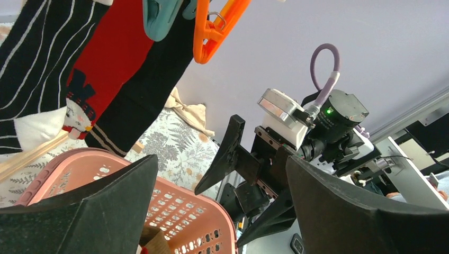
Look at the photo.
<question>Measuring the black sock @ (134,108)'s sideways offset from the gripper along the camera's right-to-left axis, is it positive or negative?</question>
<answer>positive</answer>
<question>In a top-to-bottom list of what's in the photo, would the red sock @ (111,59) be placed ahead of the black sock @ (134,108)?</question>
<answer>yes</answer>
